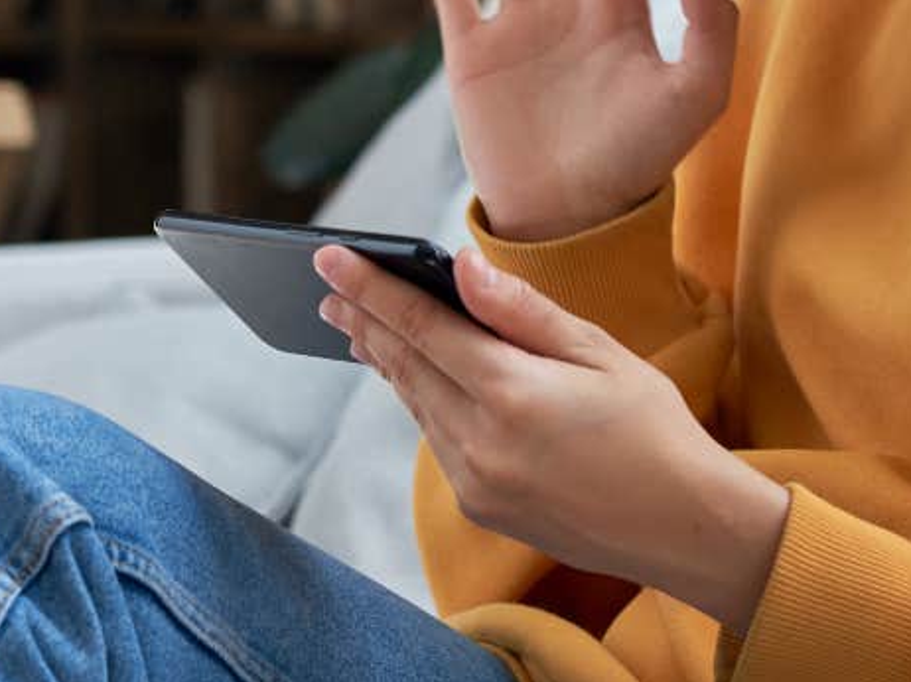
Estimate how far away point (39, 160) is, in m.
3.62
